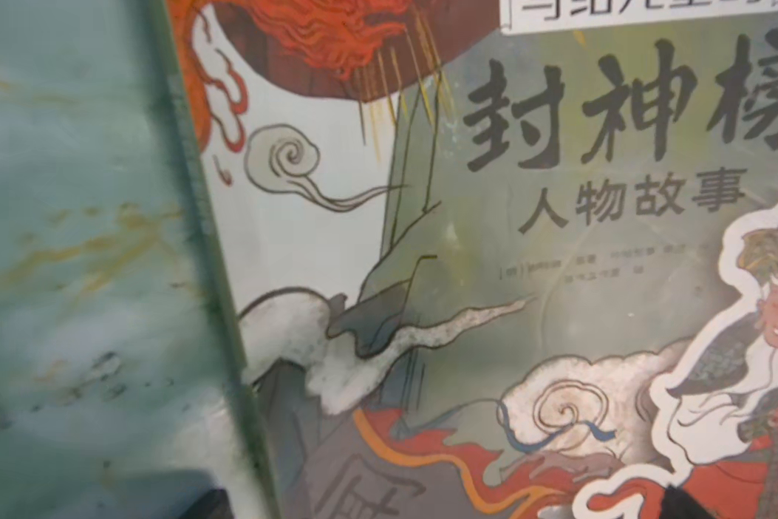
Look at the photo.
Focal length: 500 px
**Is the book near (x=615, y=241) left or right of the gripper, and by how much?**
right 38 millimeters

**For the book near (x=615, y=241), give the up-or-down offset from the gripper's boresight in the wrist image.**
up 39 millimeters

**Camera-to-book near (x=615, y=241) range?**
106 millimeters

